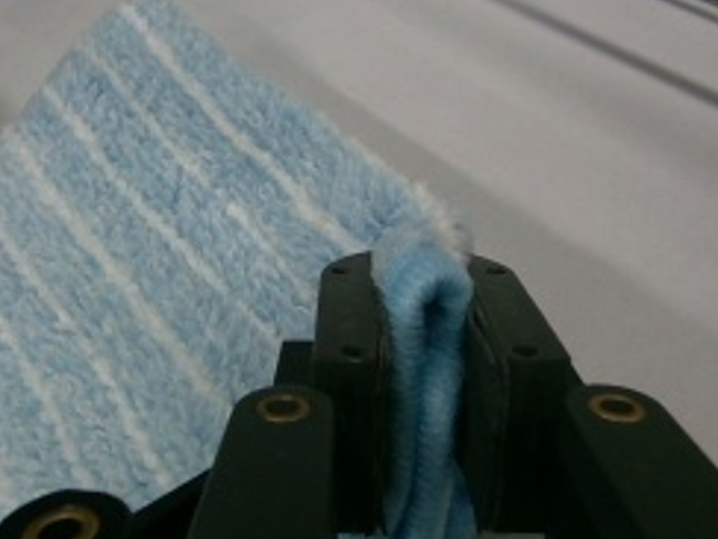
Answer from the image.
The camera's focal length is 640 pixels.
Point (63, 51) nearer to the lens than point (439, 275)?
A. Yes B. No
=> B
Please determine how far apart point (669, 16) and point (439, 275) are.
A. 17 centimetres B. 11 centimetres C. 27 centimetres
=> B
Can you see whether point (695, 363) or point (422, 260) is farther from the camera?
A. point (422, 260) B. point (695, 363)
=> B
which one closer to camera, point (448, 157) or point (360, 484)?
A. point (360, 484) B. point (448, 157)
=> A
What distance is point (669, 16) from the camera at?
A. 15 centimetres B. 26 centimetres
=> A
